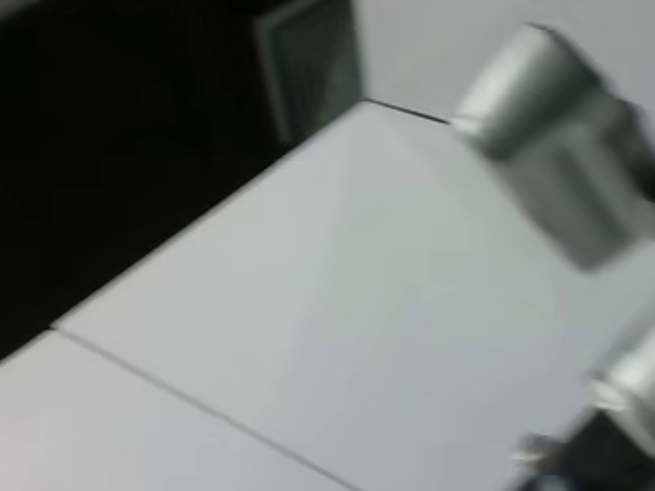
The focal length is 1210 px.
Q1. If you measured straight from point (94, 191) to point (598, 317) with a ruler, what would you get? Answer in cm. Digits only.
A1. 173.7

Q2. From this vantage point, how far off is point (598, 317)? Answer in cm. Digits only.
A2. 82.7

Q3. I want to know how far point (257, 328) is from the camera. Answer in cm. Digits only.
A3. 89.2

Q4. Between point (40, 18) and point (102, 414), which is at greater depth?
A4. point (40, 18)

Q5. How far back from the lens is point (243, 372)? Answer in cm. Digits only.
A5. 85.7

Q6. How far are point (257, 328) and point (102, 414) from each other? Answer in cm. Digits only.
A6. 12.5

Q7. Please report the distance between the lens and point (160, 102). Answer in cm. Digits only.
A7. 245.9

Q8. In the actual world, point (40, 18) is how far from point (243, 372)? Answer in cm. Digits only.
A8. 147.0

